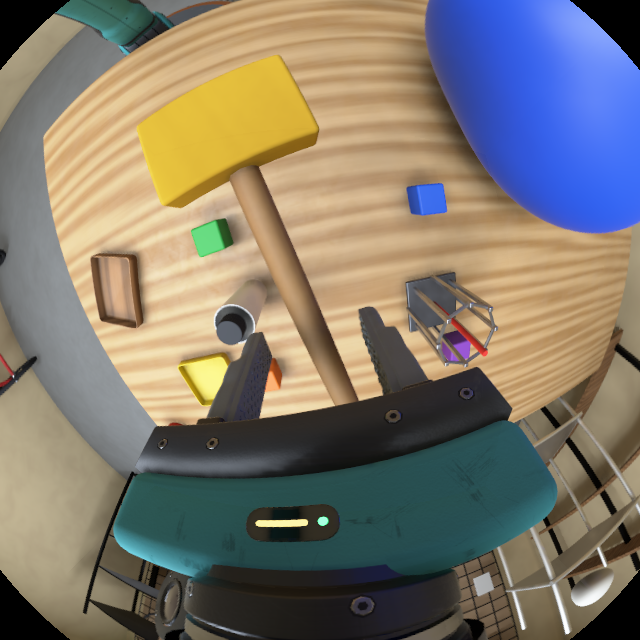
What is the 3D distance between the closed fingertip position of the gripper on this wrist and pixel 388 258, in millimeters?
316

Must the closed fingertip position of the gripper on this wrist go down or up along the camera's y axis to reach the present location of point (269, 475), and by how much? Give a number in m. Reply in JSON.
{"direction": "down", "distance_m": 0.028}

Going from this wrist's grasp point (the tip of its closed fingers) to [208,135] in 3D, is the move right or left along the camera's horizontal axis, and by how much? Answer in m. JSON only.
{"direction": "left", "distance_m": 0.051}

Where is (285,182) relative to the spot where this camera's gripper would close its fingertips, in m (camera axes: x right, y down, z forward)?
(-0.052, -0.233, 0.201)

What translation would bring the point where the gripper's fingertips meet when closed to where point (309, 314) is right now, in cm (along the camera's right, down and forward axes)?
(-0.2, -1.2, -1.4)

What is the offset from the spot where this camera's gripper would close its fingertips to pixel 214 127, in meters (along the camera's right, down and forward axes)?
(-0.048, -0.104, -0.066)

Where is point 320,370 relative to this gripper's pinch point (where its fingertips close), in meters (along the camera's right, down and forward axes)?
(0.005, 0.023, 0.001)

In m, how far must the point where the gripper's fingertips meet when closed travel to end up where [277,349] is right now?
0.354

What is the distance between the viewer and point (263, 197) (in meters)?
0.115

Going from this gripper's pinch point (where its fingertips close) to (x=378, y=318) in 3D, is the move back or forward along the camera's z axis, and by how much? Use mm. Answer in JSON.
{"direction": "back", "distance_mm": 24}

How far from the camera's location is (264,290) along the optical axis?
417mm

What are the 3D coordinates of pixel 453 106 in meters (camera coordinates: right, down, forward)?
(0.180, -0.288, 0.204)

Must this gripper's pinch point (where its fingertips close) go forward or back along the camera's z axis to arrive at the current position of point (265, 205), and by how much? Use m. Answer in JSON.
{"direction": "back", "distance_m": 0.036}

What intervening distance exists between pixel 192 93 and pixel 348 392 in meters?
0.208

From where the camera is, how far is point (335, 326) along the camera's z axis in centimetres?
47.3

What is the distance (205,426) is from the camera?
6.6cm

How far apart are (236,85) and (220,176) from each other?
5.3cm

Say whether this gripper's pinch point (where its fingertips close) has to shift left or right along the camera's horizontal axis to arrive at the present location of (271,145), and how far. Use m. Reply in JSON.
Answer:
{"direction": "left", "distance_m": 0.019}

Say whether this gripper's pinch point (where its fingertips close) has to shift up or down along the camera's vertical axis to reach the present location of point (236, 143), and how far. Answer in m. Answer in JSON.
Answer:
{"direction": "up", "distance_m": 0.094}

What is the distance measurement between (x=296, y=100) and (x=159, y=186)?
82 mm
